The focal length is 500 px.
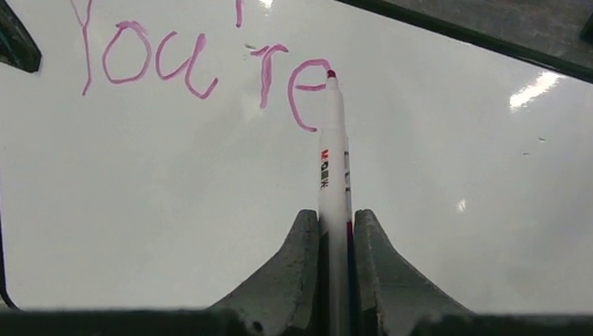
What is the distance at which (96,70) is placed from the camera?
0.282 meters

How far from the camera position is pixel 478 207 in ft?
0.829

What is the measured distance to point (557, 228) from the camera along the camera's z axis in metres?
0.245

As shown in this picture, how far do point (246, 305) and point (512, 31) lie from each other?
0.490 m

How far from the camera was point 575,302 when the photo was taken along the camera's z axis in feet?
0.857

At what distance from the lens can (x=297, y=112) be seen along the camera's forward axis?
0.258 metres

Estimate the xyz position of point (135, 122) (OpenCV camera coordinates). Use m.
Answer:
(-0.090, -0.026, 0.289)

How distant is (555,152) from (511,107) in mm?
32

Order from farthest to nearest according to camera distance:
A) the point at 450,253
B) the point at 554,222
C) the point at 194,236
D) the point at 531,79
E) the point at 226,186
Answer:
the point at 194,236, the point at 226,186, the point at 450,253, the point at 554,222, the point at 531,79

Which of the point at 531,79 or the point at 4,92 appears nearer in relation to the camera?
the point at 531,79

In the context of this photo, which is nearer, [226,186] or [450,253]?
[450,253]

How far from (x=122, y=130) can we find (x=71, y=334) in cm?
27.3

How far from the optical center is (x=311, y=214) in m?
0.139

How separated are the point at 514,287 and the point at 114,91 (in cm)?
24.7

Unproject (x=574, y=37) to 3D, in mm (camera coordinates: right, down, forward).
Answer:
(284, -134, 481)

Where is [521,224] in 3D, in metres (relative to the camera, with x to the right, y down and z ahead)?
(0.118, 0.030, 0.250)

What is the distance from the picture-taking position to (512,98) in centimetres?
22.4

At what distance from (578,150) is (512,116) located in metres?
0.036

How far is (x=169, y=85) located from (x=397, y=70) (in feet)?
0.399

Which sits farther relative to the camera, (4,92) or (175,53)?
(4,92)

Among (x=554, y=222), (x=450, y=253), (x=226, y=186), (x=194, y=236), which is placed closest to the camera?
(x=554, y=222)

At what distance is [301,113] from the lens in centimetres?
25.8

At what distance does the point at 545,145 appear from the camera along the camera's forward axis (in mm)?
230
